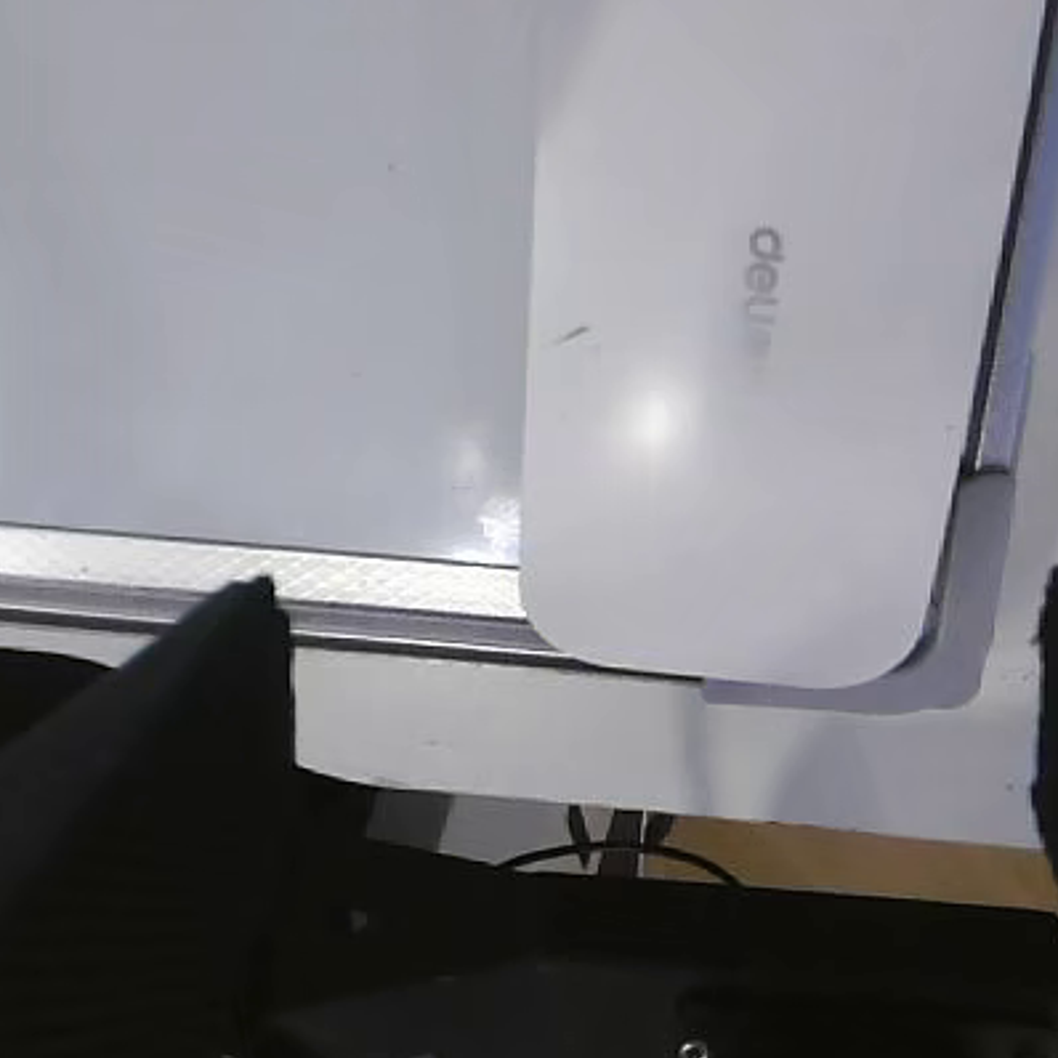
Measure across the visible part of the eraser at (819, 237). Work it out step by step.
True span: about 6.3 cm
Edge pixels: (533, 223), (1000, 247)
Span in pixels = sqrt((1000 - 533)^2 + (247 - 223)^2) = 468 px
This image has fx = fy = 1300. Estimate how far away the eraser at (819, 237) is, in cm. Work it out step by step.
Distance from the camera = focal length * true span / span in pixels = 1300 * 6.3 / 468 = 17.5 cm
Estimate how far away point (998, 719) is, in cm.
25.1
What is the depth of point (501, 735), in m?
0.257
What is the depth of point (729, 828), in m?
0.265
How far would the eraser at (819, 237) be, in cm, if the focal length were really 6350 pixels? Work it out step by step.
Distance from the camera = focal length * true span / span in pixels = 6350 * 6.3 / 468 = 85.5 cm
